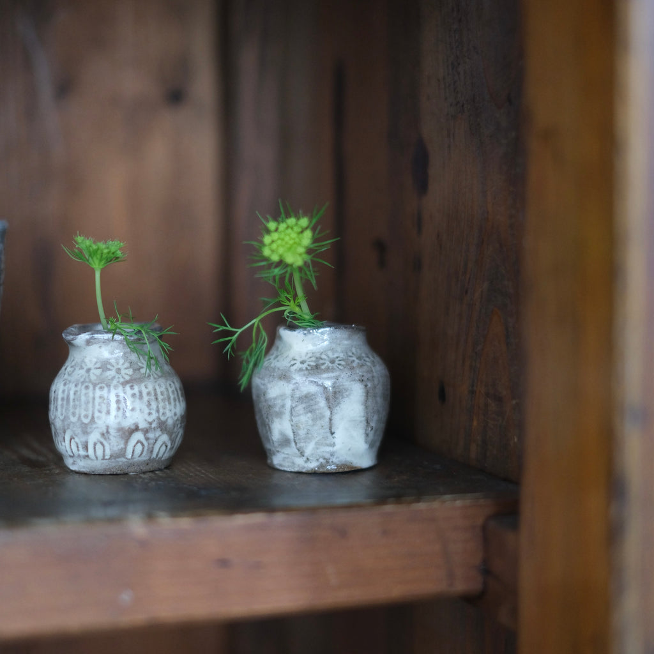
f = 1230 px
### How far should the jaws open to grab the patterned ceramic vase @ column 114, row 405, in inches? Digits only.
1.9

